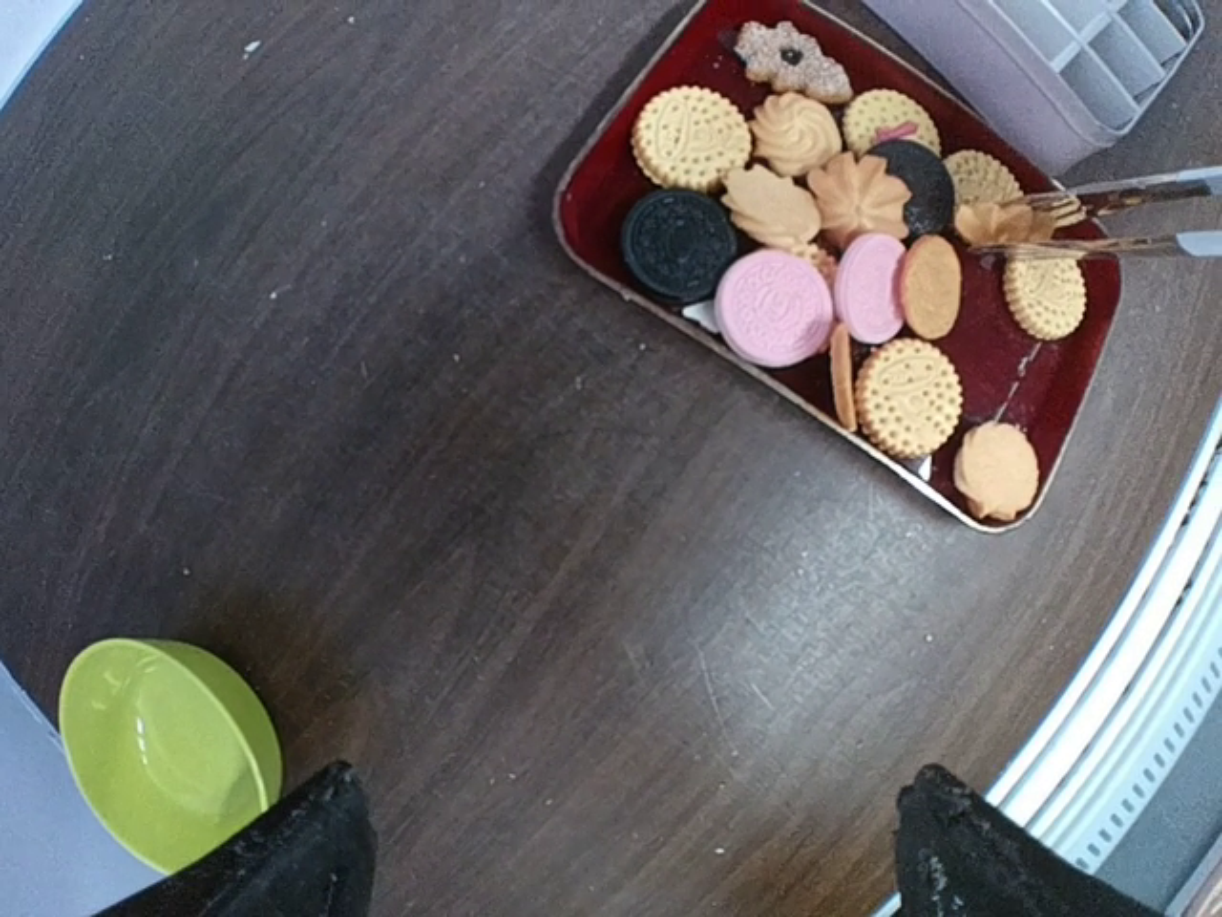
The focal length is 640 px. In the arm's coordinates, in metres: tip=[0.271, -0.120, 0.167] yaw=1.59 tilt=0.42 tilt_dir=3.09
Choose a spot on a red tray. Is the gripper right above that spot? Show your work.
Red tray: pixel (602, 186)
Spot straight below the gripper: (622, 608)
Gap right in the picture ≈ -0.009 m
Gap up in the picture ≈ 0.168 m
Picture right, in the arm's axes = (cos(yaw), sin(yaw)) = (cos(1.59), sin(1.59)) = (-0.019, 1.000)
Picture up, in the arm's axes = (-sin(yaw), cos(yaw)) = (-1.000, -0.019)
Move = gap right * picture right + gap up * picture up = -0.009 * (-0.019, 1.000) + 0.168 * (-1.000, -0.019) = (-0.168, -0.012) m
Goal = tip + move = (0.271, -0.120) + (-0.168, -0.012) = (0.103, -0.132) m
Length of the move = sqrt((-0.168)^2 + (-0.012)^2) = 0.168 m
Lined up (within 0.02 m)? 0.168 >= 0.02, so no
